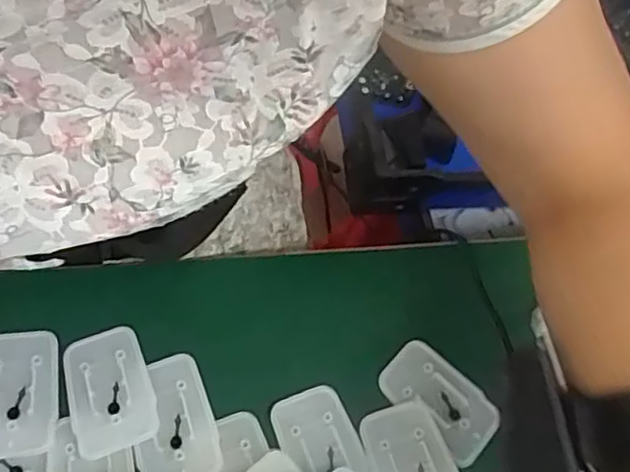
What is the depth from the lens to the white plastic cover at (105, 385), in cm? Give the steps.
Opposite edges: (90, 336), (124, 449)
Actual size across the line of sight ≈ 6.6 cm
Apparent size = sqrt((124 - 90)^2 + (449 - 336)^2) = 118 px
Focal length ≈ 620 px
Depth = focal length * actual size / apparent size = 620 * 6.6 / 118 = 34.7 cm
